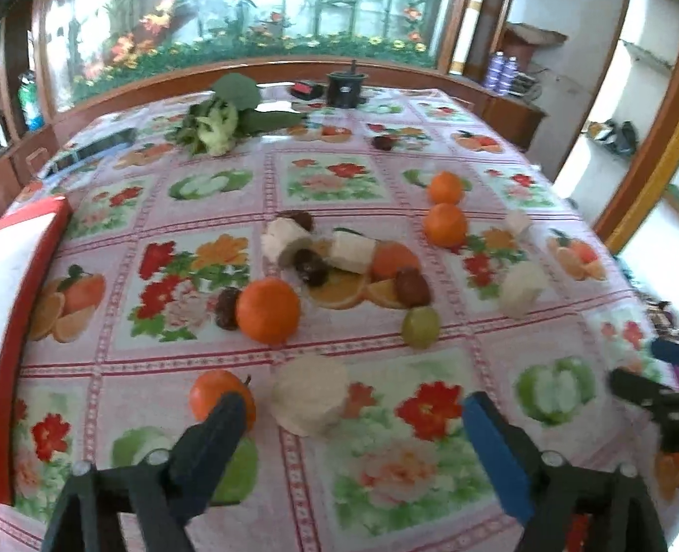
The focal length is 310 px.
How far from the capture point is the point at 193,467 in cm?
6.2

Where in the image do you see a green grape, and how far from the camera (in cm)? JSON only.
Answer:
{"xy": [420, 326], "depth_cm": 16.4}

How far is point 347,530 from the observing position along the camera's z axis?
103 millimetres

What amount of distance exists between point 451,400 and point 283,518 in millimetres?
110

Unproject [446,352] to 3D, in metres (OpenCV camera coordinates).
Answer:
(0.066, 0.046, 0.174)

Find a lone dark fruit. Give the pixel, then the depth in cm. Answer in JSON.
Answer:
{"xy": [383, 142], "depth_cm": 34.3}

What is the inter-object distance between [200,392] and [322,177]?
229mm

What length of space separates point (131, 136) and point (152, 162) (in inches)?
5.18

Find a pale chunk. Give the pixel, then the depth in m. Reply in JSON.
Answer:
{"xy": [309, 396], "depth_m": 0.122}

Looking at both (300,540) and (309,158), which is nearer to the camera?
(300,540)

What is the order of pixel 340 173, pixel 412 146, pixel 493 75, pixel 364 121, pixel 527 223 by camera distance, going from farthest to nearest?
pixel 493 75, pixel 364 121, pixel 412 146, pixel 340 173, pixel 527 223

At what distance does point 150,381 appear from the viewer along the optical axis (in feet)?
0.464

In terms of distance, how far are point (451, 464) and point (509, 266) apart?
176 mm

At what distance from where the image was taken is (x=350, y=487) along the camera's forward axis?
0.118 m

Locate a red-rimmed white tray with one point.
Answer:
(12, 341)

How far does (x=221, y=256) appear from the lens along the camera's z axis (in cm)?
20.9

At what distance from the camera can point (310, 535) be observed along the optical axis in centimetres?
10.0

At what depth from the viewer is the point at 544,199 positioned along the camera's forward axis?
1.046ft

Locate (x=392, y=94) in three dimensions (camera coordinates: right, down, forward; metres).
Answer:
(0.101, -0.374, 0.537)

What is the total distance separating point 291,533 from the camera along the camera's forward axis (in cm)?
9.9

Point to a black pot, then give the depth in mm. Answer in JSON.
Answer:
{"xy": [346, 89], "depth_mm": 436}

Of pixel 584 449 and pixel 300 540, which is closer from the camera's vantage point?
pixel 300 540
